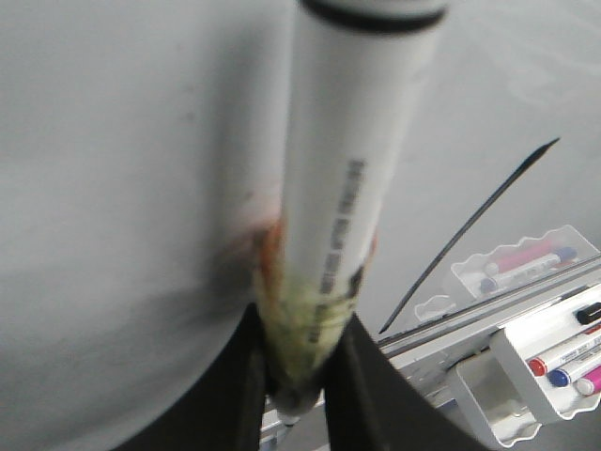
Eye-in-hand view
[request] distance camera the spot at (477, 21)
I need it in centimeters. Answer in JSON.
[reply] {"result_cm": 7.9}
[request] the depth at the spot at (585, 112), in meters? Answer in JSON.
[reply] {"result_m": 0.126}
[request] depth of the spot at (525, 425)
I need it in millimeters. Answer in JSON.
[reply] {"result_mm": 474}
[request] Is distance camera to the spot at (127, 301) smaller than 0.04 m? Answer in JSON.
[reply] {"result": false}
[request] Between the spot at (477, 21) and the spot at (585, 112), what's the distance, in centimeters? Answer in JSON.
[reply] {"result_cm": 6.7}
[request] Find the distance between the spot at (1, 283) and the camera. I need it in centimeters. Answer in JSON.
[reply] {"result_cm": 7.8}
